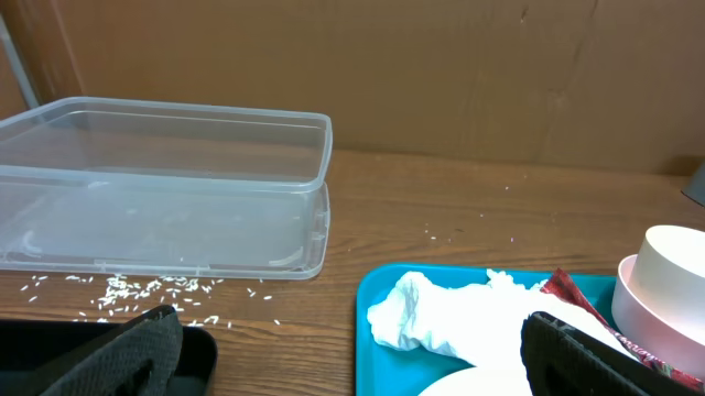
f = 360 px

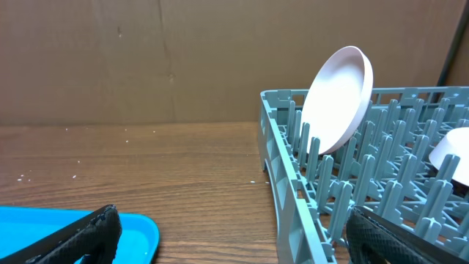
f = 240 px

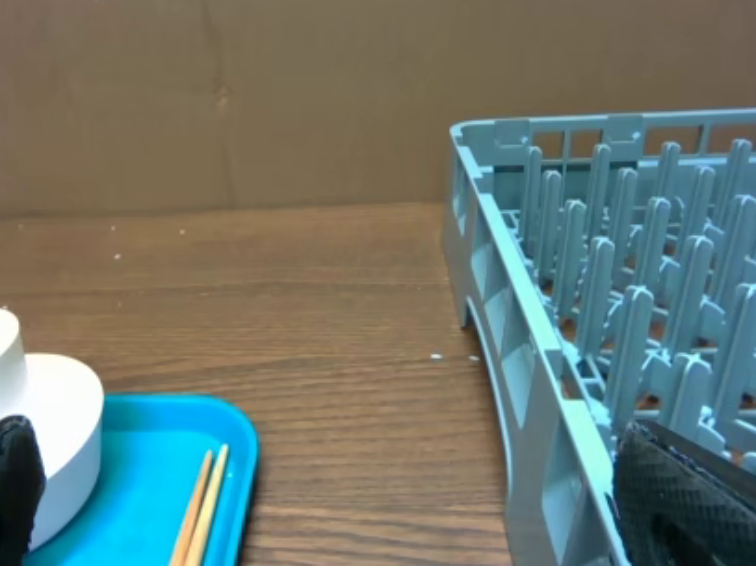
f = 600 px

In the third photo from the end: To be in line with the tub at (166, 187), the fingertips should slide fifteen centimetres left.
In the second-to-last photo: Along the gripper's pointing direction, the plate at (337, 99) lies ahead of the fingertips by thirty-three centimetres.
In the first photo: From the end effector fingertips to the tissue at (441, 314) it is nineteen centimetres.
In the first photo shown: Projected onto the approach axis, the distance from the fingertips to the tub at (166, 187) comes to nineteen centimetres.
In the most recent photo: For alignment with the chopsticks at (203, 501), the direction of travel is left.
